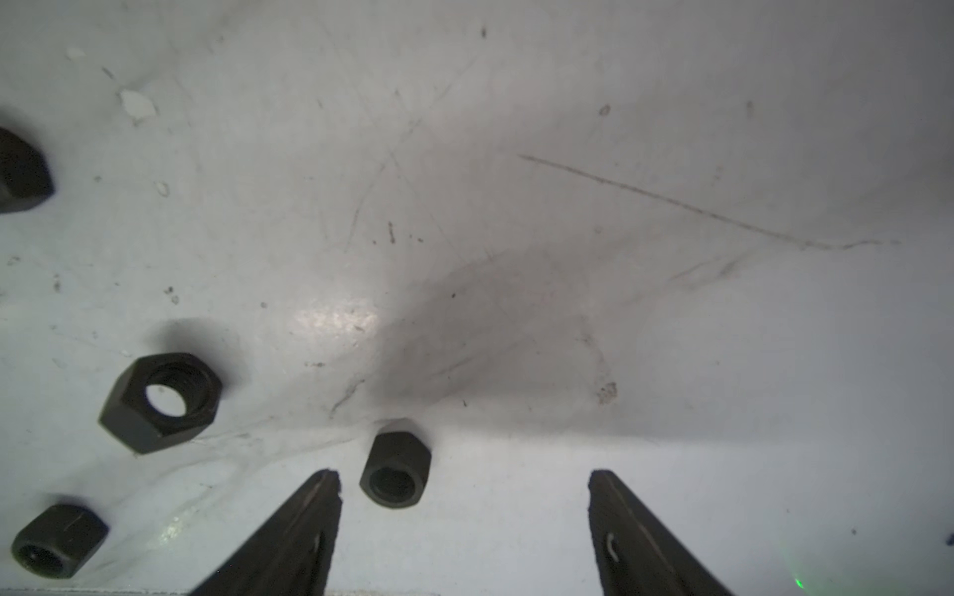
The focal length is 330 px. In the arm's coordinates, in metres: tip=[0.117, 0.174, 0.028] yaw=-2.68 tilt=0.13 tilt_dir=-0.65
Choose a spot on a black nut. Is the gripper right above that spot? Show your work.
Black nut: pixel (396, 465)
Spot straight below the gripper: (470, 436)
Offset right in the picture ≈ -0.023 m
Offset up in the picture ≈ -0.002 m
Picture right, in the arm's axes = (cos(yaw), sin(yaw)) = (cos(-2.68), sin(-2.68)) = (-0.895, -0.445)
Picture up, in the arm's axes = (-sin(yaw), cos(yaw)) = (0.445, -0.895)
Move = offset right × picture right + offset up × picture up = -0.023 × (-0.895, -0.445) + (-0.002) × (0.445, -0.895) = (0.020, 0.012) m
Goal = tip + move = (0.117, 0.174) + (0.020, 0.012) = (0.137, 0.186) m
Distance to move = √(0.020² + 0.012²) = 0.023 m
Lined up (within 0.02 m)? 0.023 ≥ 0.02, so no
